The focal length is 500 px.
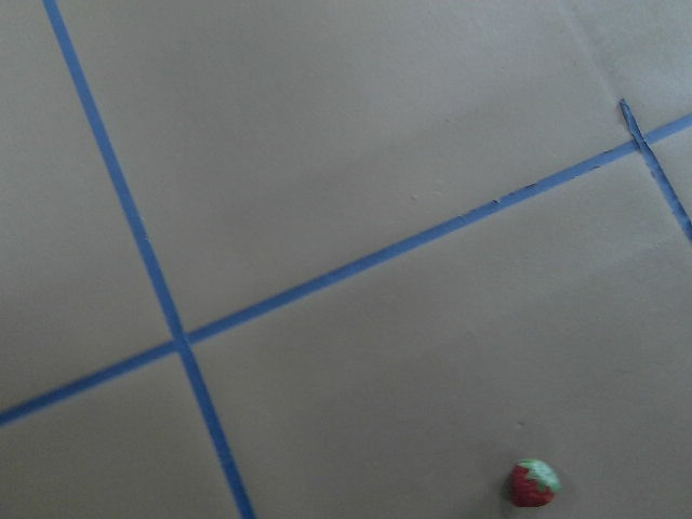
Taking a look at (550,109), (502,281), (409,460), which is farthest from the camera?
(550,109)

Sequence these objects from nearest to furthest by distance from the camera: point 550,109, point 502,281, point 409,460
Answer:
1. point 409,460
2. point 502,281
3. point 550,109

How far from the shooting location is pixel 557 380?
1.269 ft

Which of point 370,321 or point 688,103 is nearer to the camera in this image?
point 370,321

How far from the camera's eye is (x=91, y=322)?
0.374m

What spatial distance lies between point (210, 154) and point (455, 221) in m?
0.203

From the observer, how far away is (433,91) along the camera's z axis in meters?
0.420

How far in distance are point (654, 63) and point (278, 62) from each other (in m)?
0.326

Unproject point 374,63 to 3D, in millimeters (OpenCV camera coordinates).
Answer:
(23, -167, 422)

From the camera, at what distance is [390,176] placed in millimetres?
406

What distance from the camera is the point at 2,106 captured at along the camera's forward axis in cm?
39.8

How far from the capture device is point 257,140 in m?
0.405

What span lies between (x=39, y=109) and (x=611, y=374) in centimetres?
49.6

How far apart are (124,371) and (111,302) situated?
0.053 m

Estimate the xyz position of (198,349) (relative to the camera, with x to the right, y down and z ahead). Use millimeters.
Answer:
(-111, 65, 376)

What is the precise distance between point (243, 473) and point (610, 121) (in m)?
0.407

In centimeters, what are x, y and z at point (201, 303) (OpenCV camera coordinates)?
(-11.0, 3.1, 38.1)

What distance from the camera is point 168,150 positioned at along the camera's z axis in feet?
1.311

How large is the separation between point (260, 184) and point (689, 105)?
37.3 cm

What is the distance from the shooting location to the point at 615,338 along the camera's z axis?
39.5 cm

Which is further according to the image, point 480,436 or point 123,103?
point 123,103

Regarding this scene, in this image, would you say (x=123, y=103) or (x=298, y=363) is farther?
(x=123, y=103)

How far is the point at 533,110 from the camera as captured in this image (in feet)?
1.386
